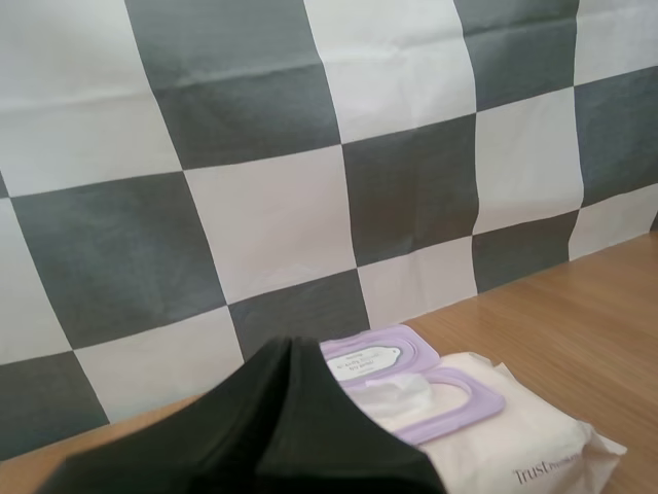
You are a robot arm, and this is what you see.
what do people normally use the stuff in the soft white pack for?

it's for wiping hands, faces or surfaces clean.

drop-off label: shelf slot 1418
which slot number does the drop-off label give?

slot 1418

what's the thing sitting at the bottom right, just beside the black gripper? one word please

wipes

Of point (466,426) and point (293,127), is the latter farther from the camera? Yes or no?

Yes.

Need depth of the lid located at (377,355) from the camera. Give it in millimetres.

318 millimetres.

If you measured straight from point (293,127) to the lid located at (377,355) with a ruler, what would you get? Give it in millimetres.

231 millimetres.

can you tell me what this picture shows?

an opened pack of wipes with a purple flip lid lies on a wooden surface in front of a checkered backdrop, with a black gripper in the foreground.

